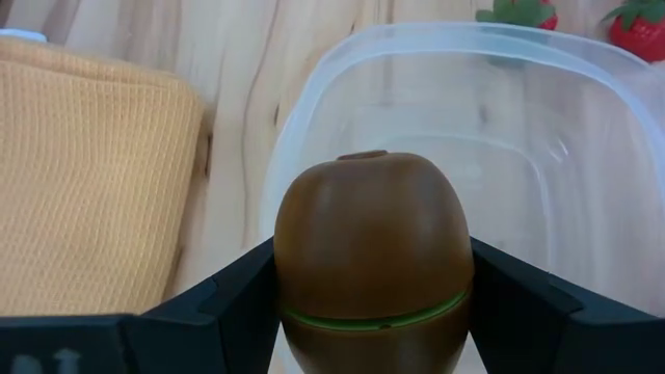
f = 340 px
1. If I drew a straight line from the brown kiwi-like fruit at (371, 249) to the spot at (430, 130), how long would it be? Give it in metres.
0.134
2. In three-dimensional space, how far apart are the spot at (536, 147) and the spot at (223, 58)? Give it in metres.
0.186
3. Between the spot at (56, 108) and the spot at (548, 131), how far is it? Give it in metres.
0.252
